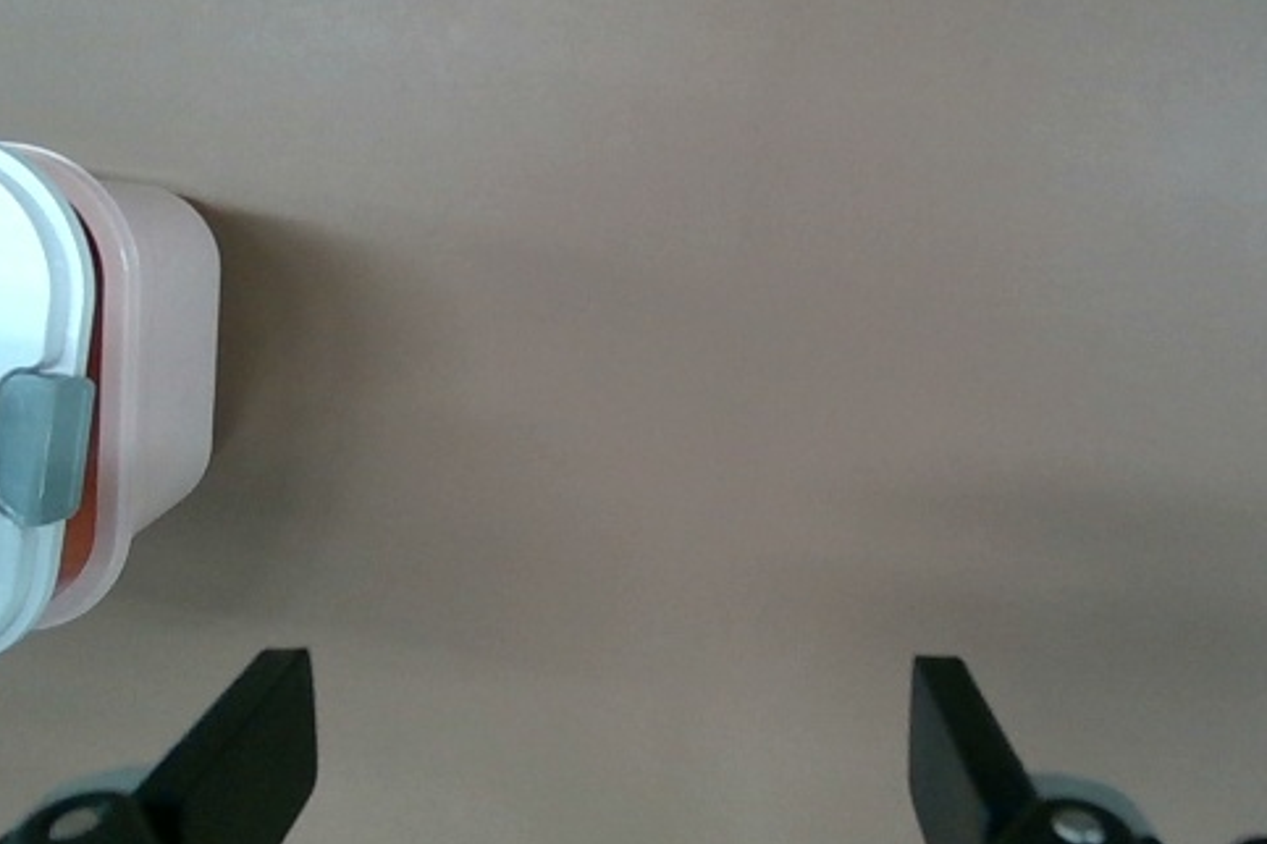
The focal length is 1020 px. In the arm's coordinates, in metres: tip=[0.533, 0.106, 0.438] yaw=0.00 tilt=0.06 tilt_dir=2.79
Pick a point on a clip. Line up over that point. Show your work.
Clip: at (35, 444)
Where the gripper would land: (709, 344)
Error right in the image ~ -0.298 m
Error up in the image ~ -0.022 m
Image right, in the arm's axes = (cos(yaw), sin(yaw)) = (cos(0.00), sin(0.00)) = (1.000, 0.000)
Image up, in the arm's axes = (-sin(yaw), cos(yaw)) = (0.000, 1.000)
Move = error right * image right + error up * image up = -0.298 * (1.000, 0.000) + (-0.022) * (0.000, 1.000) = (-0.298, -0.022) m
Goal = tip + move = (0.533, 0.106) + (-0.298, -0.022) = (0.235, 0.084) m
Distance to move = sqrt((-0.298)**2 + (-0.022)**2) = 0.299 m
Lined up already (within 0.02 m)? 0.299 >= 0.02, so no
